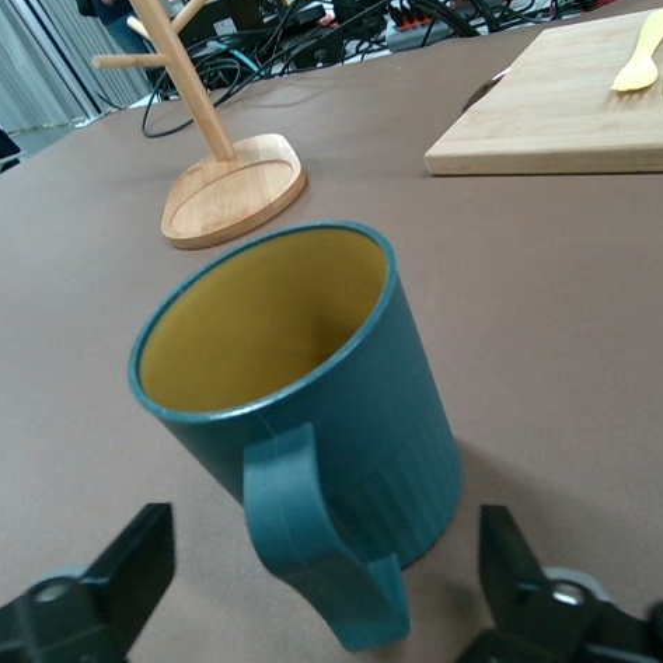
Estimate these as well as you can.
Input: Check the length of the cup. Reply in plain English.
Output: Roughly 12.1 centimeters.
